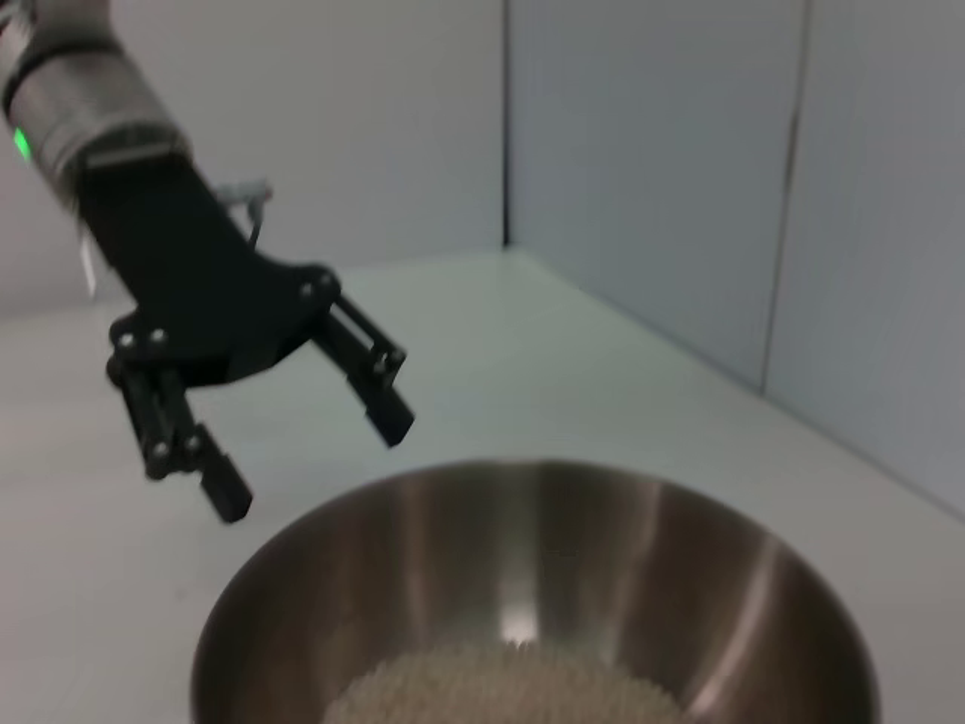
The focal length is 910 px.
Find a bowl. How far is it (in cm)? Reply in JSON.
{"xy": [618, 566], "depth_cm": 41.1}
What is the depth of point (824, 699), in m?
0.320
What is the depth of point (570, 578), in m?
0.420
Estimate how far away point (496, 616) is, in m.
0.421
